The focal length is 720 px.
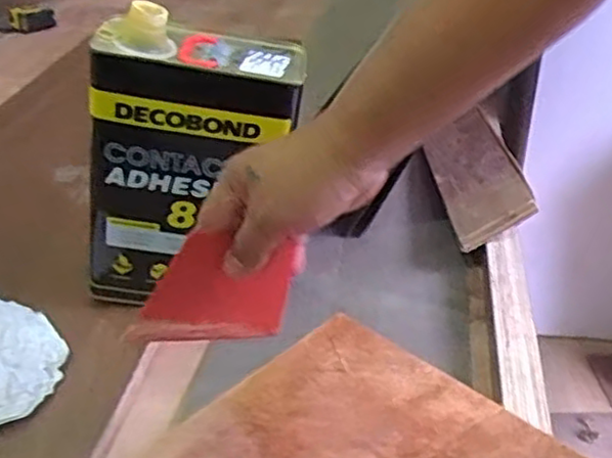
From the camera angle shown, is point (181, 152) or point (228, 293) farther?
point (181, 152)

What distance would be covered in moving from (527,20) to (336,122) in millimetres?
124

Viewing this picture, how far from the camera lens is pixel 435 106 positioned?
41.4 cm

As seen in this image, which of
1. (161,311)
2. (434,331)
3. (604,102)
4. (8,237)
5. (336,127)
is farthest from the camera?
(604,102)

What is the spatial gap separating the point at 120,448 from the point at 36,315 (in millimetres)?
161

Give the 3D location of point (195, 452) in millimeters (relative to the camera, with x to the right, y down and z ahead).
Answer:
(-74, 153, 513)

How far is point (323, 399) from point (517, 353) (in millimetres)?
169

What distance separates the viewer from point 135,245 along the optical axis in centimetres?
65.7

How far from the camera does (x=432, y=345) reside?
26.09 inches

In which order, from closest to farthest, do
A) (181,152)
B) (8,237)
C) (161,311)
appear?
1. (161,311)
2. (181,152)
3. (8,237)

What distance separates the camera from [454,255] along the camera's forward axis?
0.776 metres

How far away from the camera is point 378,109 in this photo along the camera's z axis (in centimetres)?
41.2

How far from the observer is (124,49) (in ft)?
1.863

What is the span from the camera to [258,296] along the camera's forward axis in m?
0.516

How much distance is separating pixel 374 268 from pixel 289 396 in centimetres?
23.5

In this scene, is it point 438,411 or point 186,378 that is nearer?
point 438,411

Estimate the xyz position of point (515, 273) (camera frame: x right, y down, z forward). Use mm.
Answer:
(203, 43, 679)

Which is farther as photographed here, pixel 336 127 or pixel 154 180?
pixel 154 180

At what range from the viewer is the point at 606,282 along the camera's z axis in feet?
3.438

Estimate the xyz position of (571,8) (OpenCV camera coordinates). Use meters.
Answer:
(0.147, -0.122, 0.377)

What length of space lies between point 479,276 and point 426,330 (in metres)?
0.110

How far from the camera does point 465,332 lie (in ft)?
2.234

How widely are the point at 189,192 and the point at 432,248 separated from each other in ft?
0.949
